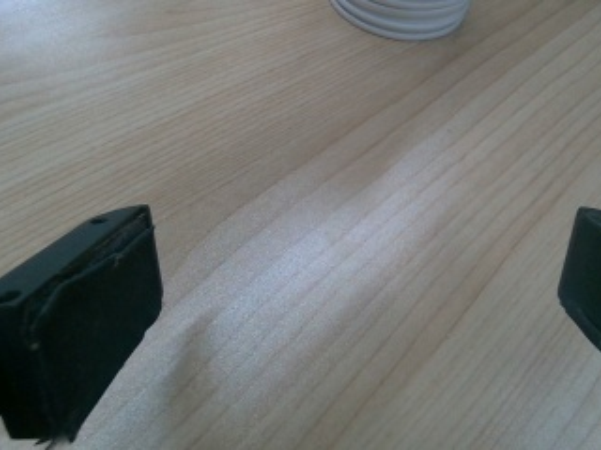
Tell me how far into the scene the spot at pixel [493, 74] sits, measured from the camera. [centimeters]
18.1 cm
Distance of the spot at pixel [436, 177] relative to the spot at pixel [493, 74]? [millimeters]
71 mm
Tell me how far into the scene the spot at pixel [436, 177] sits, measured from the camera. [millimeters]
150 mm
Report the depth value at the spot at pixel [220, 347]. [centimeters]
11.7 cm
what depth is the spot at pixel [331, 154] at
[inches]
6.0 in
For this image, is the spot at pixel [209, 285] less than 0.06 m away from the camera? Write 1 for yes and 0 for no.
0
